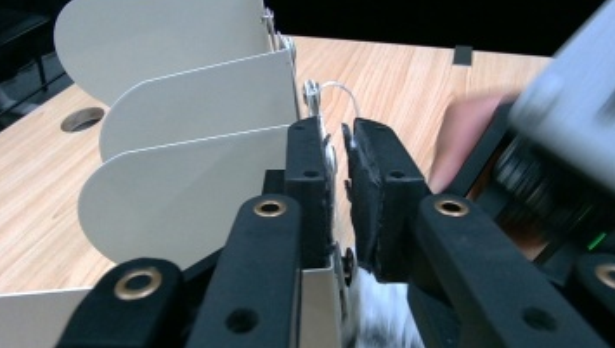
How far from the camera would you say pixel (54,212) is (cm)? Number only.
33.7
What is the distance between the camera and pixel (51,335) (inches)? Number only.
3.8
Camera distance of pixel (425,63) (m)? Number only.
0.448
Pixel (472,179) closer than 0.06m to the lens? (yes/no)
no
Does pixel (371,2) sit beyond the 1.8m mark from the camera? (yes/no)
no
